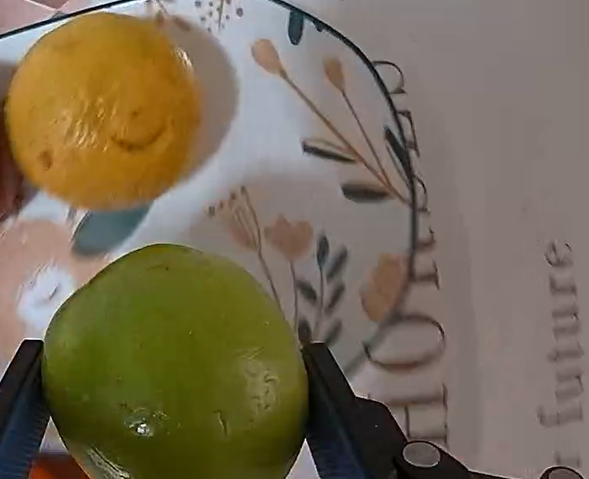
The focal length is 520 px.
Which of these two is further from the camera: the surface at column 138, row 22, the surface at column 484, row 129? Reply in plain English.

That's the surface at column 484, row 129.

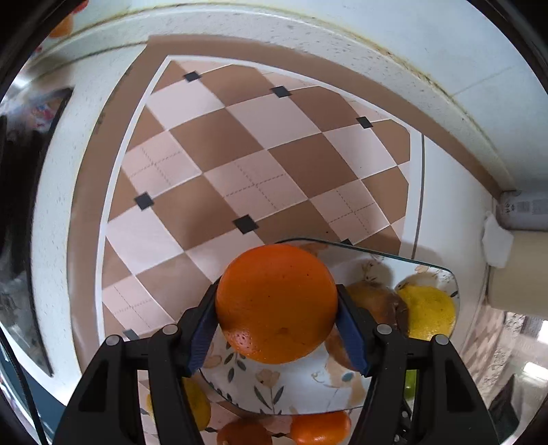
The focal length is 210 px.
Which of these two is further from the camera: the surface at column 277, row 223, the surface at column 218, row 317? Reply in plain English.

That's the surface at column 277, row 223.

